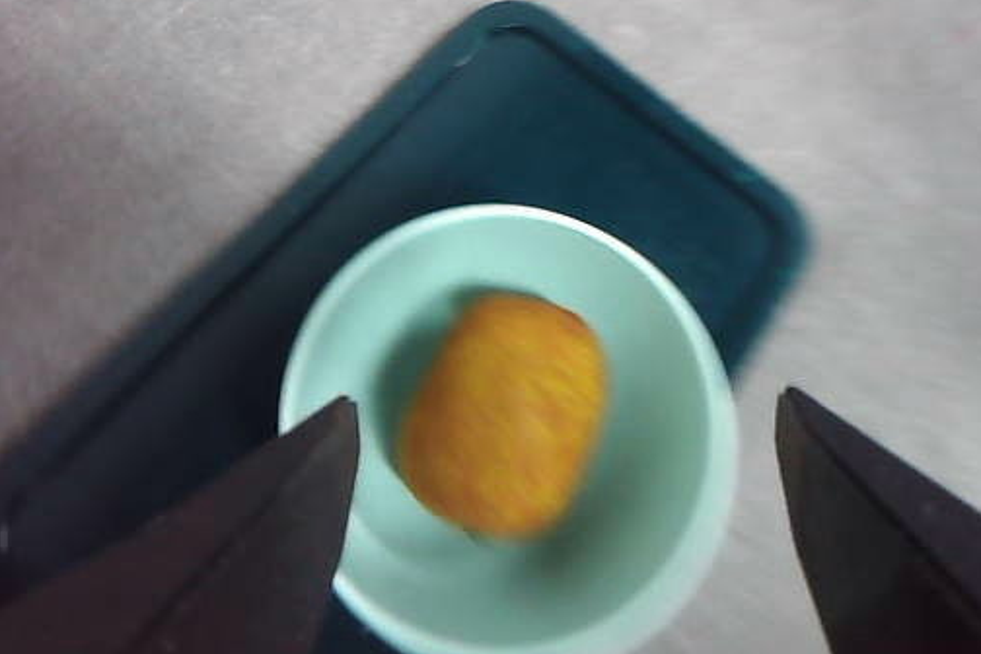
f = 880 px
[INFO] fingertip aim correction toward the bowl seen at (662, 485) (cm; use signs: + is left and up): (-2.6, -10.1)
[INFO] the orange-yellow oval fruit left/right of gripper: left
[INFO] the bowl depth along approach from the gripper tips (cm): 11.4
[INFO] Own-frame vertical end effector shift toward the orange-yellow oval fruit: down
